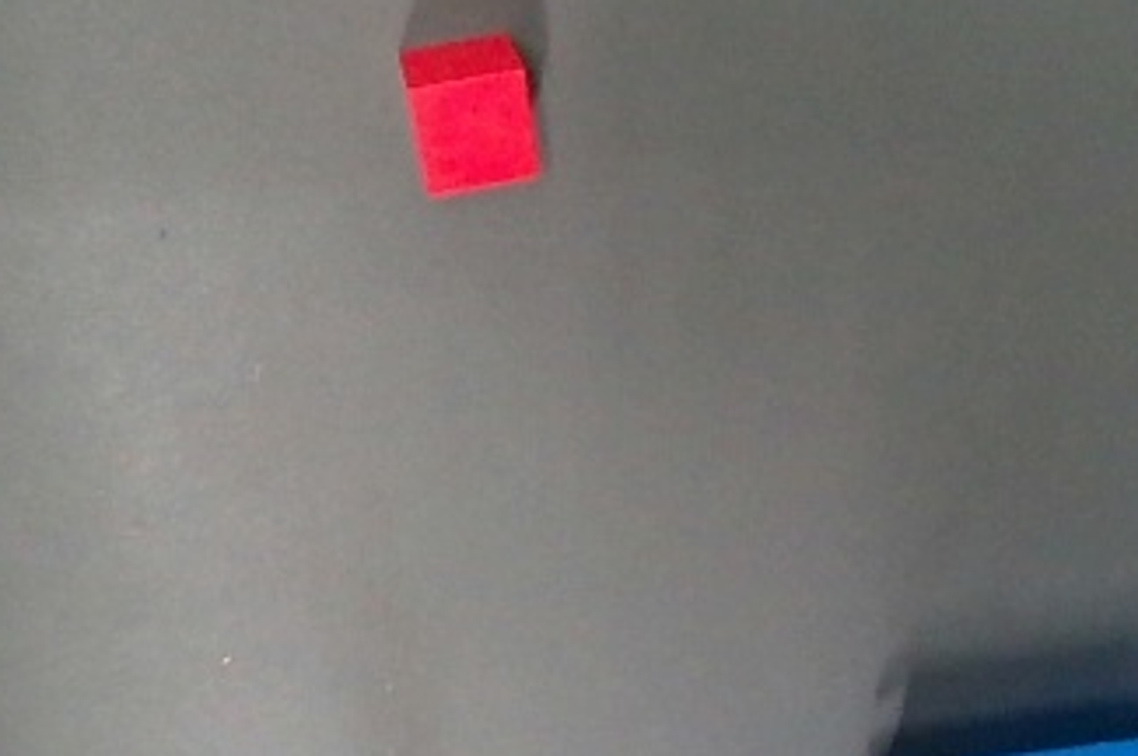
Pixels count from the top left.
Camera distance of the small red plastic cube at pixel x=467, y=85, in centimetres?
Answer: approximately 39.7 centimetres
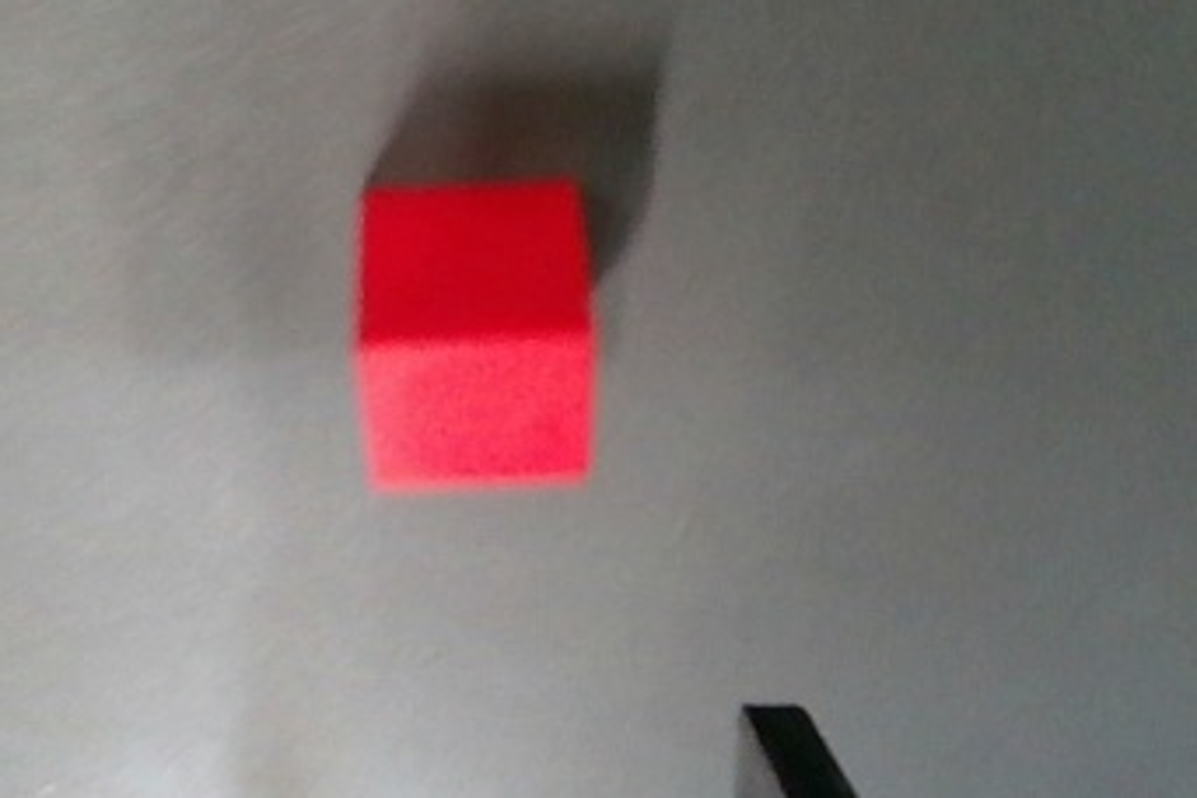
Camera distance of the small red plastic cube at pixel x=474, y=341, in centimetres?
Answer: approximately 19.5 centimetres
